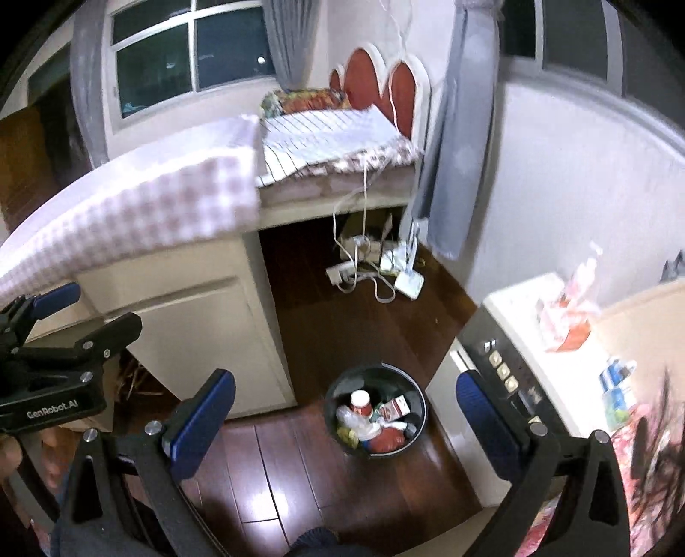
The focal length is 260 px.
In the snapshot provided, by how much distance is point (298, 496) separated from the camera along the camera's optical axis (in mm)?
566

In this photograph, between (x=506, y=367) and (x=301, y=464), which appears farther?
(x=301, y=464)

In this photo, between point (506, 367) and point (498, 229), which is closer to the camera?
point (506, 367)

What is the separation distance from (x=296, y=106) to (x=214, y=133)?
138.9 cm

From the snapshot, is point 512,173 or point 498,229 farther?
point 498,229

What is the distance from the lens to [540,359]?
380 mm

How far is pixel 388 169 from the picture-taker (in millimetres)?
1003

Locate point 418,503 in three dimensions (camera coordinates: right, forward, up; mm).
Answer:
(209, 545, -595)

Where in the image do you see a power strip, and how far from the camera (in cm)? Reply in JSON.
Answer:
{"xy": [342, 270], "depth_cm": 115.8}

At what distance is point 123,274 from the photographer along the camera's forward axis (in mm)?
273

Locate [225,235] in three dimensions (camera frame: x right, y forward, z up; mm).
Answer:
(-155, 309, 76)

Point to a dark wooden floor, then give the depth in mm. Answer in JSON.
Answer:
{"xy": [299, 463], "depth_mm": 640}

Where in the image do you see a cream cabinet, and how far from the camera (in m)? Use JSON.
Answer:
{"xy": [214, 326], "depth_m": 0.407}

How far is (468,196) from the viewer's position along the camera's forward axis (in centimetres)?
67.7

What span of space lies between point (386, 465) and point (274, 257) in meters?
1.060

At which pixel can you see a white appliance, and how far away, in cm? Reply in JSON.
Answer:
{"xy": [534, 342], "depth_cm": 40.7}

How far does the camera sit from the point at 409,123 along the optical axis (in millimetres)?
967

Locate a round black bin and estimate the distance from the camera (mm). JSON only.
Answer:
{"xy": [376, 411], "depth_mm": 705}

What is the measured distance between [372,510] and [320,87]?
2.848 meters

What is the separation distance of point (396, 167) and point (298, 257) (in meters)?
0.640

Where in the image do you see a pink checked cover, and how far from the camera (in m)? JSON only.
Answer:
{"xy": [141, 214], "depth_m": 0.228}

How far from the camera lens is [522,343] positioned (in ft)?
1.355

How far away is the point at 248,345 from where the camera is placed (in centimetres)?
47.1
